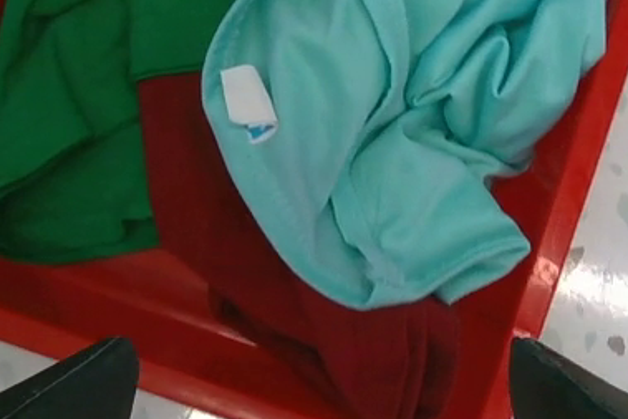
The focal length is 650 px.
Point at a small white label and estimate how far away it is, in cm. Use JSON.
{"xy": [249, 101], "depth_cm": 22.6}
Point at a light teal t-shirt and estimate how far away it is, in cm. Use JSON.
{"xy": [428, 90], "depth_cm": 25.5}
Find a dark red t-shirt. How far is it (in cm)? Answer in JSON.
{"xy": [312, 320], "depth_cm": 25.5}
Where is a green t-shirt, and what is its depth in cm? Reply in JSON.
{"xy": [98, 58], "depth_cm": 32.2}
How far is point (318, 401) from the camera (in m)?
0.281
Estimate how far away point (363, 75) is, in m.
0.230
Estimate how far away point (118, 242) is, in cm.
33.3
